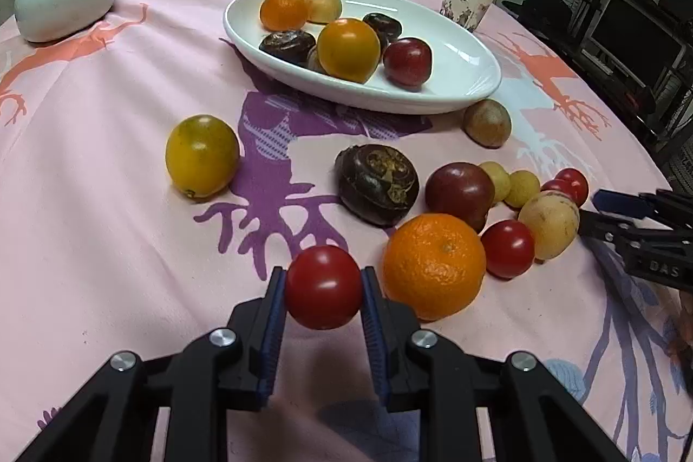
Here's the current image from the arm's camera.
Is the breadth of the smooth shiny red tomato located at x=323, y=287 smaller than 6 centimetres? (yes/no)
yes
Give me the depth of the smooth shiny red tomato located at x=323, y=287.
I'd say 10.3 centimetres.
